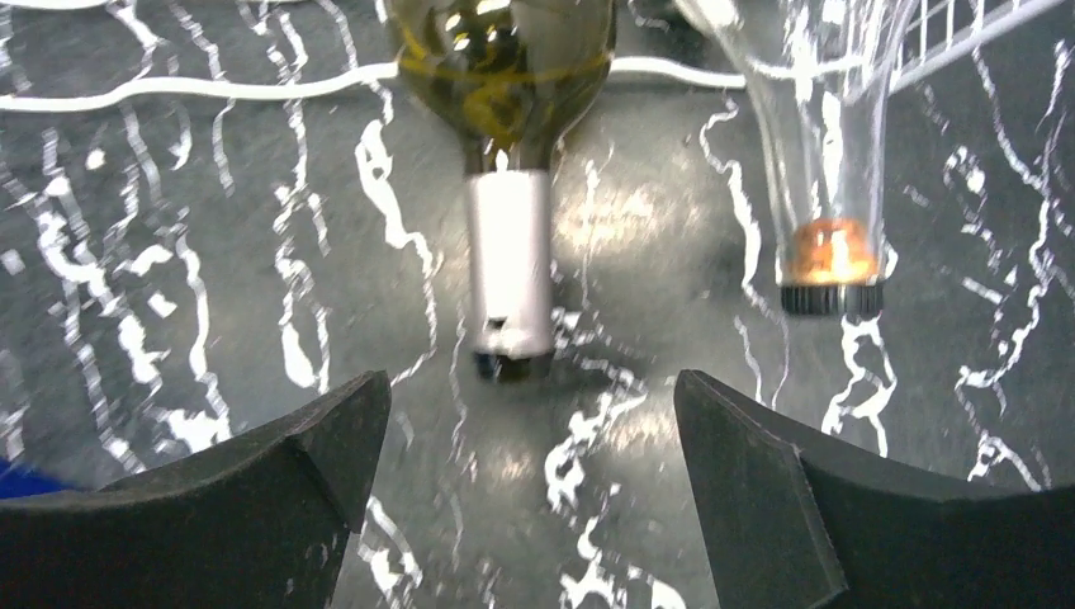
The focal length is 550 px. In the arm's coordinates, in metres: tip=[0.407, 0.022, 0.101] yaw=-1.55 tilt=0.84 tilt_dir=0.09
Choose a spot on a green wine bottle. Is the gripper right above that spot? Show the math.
Green wine bottle: at (502, 60)
Spot straight below the gripper: (539, 363)
Gap right in the image ≈ -0.008 m
Gap up in the image ≈ 0.092 m
Image right, in the arm's axes = (cos(yaw), sin(yaw)) = (cos(-1.55), sin(-1.55)) = (0.021, -1.000)
Image up, in the arm's axes = (-sin(yaw), cos(yaw)) = (1.000, 0.021)
Move = gap right × image right + gap up × image up = -0.008 × (0.021, -1.000) + 0.092 × (1.000, 0.021) = (0.092, 0.010) m
New position = tip + move = (0.407, 0.022) + (0.092, 0.010) = (0.499, 0.032) m
Distance to move = √(0.092² + 0.010²) = 0.093 m
Lined up (within 0.02 m)? 0.093 ≥ 0.02, so no
